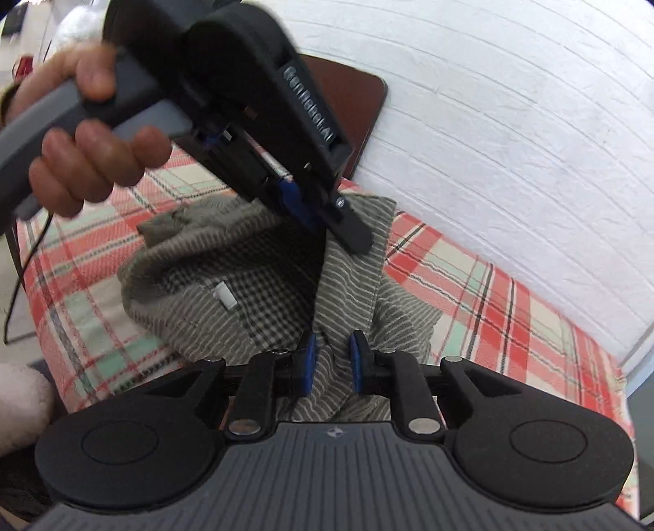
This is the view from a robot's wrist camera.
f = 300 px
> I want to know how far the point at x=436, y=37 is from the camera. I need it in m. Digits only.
0.471
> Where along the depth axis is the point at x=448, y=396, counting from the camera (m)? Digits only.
0.076
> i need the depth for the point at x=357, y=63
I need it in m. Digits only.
0.578
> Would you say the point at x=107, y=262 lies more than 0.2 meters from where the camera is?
Yes.
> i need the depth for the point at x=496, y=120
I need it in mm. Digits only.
475
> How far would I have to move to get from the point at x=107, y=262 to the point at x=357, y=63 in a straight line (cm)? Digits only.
61.9
